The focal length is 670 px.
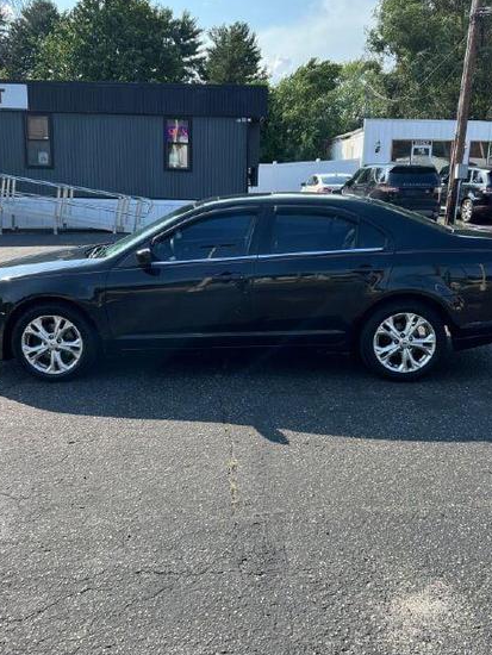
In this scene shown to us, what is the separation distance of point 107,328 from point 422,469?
2.78 meters

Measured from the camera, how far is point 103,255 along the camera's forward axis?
580 centimetres

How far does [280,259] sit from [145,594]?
321cm

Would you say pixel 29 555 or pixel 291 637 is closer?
pixel 291 637

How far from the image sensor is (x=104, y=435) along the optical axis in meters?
4.53

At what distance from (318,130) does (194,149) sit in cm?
3009

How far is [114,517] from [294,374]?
2611 mm

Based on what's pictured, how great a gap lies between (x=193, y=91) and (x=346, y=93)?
39.3 m

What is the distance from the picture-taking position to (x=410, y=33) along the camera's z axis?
41.0m

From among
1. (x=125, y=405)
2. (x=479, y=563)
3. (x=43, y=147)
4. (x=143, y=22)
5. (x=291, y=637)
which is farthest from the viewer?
(x=143, y=22)

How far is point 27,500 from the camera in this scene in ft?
11.9

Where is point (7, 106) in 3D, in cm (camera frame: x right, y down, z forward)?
(-649, -602, 1800)

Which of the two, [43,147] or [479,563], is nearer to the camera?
[479,563]

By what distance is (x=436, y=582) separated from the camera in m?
2.95

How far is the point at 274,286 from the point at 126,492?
7.57 feet

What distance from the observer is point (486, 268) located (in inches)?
217

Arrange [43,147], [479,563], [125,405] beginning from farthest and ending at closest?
1. [43,147]
2. [125,405]
3. [479,563]

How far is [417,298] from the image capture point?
5529 mm

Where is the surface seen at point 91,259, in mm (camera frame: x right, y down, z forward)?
(-1332, -590, 5717)

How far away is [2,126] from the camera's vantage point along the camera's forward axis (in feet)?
60.2

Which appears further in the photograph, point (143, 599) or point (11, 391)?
point (11, 391)

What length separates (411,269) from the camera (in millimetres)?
5449

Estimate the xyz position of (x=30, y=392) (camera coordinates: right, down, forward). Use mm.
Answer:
(-1738, 523, 5374)
